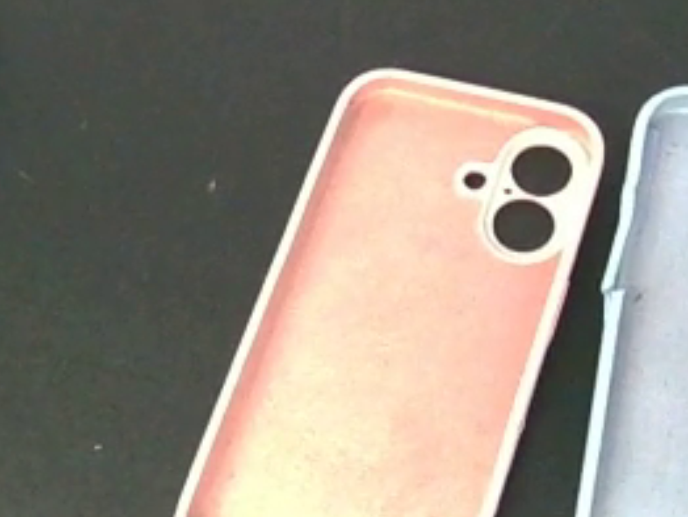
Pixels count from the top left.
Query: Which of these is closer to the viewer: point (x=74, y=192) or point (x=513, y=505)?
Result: Point (x=513, y=505)
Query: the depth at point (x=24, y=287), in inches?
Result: 11.8 inches
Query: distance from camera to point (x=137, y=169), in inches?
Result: 12.2 inches
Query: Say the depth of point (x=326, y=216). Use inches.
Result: 11.5 inches
